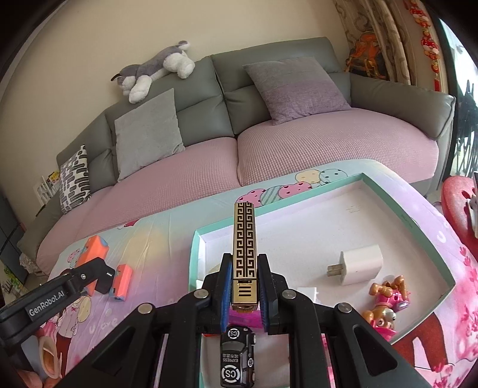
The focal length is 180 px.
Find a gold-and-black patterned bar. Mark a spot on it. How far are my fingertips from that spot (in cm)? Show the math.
Where the fingertips would meet: at (243, 261), depth ≈ 12.9 cm
Gold-and-black patterned bar: at (244, 239), depth ≈ 11.8 cm
Ahead = object depth − fingertip depth = 11.8 − 12.9 = -1.1 cm
Right of the fingertips ≈ 0.1 cm
Down from the fingertips ≈ -1.8 cm
Straight-line distance = √(ahead² + right² + down²) = √((-1.1)² + 0.1² + (-1.8)²) = 2.1 cm
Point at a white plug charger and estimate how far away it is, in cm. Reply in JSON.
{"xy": [358, 264], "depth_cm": 14.3}
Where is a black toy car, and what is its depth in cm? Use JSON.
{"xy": [237, 361], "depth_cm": 12.3}
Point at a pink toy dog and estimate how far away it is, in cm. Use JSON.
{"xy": [385, 304], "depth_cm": 11.4}
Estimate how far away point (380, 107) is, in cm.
58.6
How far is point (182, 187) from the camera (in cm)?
50.3
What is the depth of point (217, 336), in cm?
17.1
